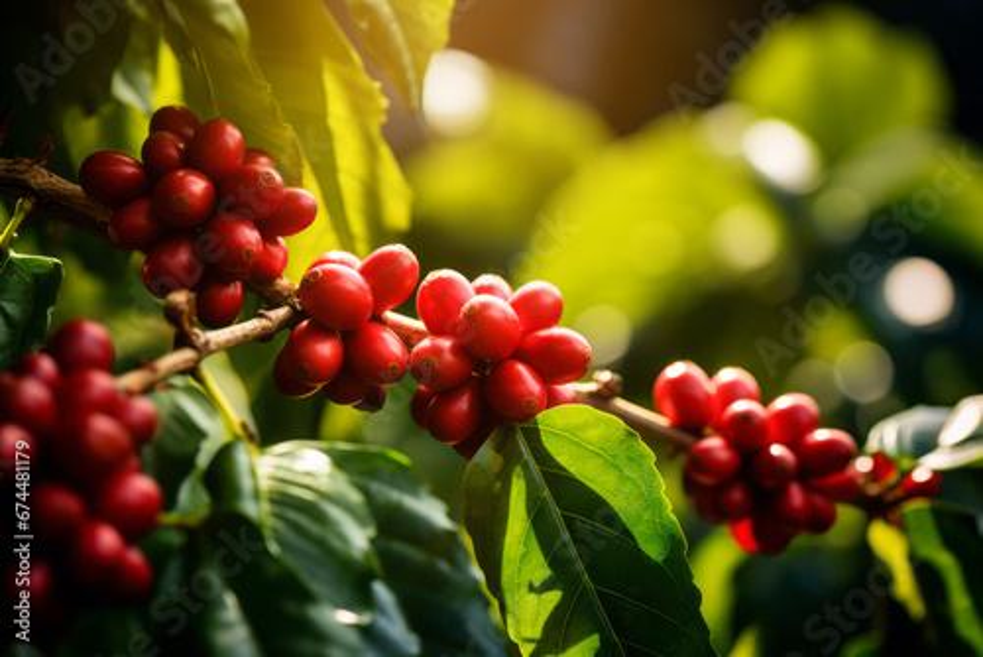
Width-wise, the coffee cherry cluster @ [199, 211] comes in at 4.2 cm.
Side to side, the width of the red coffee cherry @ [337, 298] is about 1.5 cm.
